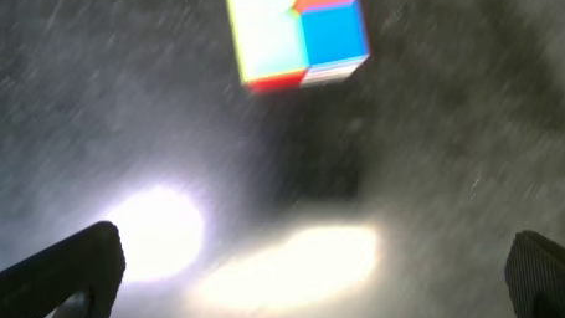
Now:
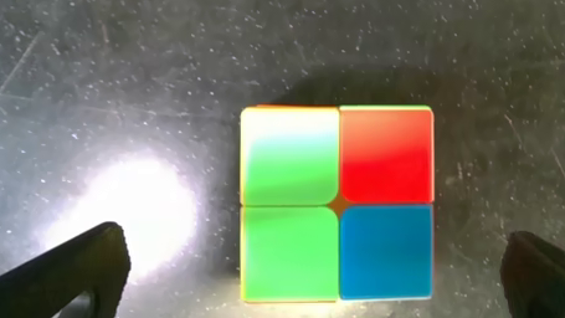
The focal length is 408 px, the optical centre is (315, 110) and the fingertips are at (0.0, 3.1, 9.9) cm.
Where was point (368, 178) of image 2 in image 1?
out of view
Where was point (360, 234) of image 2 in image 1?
[314, 25]
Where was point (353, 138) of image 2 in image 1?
out of view
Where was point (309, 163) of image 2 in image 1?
out of view
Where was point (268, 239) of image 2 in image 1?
[254, 35]
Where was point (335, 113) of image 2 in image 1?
out of view
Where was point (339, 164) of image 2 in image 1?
out of view
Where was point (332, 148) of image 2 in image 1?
out of view
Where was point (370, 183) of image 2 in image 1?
out of view
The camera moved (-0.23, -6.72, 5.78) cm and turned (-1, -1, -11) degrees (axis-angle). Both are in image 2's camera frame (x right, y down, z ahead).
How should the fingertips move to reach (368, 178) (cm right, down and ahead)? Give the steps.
Same point in image 1: out of view, so can't triangulate
Estimated depth ≈ 10.3 cm
Right of the camera = (x − centre x) × depth ÷ focal length = (368 − 315) × 10.3 ÷ 408 = 1.3 cm
Down from the camera = (y − centre y) × depth ÷ focal length = (178 − 110) × 10.3 ÷ 408 = 1.7 cm
From the fingertips = (right, down, depth) − fingertips = (1.3, 1.7, 10.3) − (0.0, 3.1, 9.9) = (1.3, -1.4, 0.4) cm
Would closing now pinch that exact spot? maybe
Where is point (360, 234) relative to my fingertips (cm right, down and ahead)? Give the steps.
Same point in image 1: (314, 25)
Lens distortion: small
With the camera's turn undone = (314, 25) rotated by (1, 1, 11) degrees = (338, 20)
Parallax in y = 20 − 234 = -214 px
Pixels from centre = 20 − 110 = -90 px
Depth = (focal length × move down − pixels from centre × move ahead) ÷ parallax = (408 × (-6.72) − (-90) × 5.78) ÷ (-214) = (-2741.76 − (-520.2)) ÷ (-214) = -2221.56 ÷ (-214) = 10.4 cm
Right of the camera = (x − centre x) × depth ÷ focal length = (360 − 315) × 10.4 ÷ 408 = 1.1 cm
Down from the camera = (y − centre y) × depth ÷ focal length = (234 − 110) × 10.4 ÷ 408 = 3.2 cm
From the fingertips = (right, down, depth) − fingertips = (1.1, 3.2, 10.4) − (0.0, 3.1, 9.9) = (1.1, 0.1, 0.5) cm
Would closing now pinch that exact spot? yes
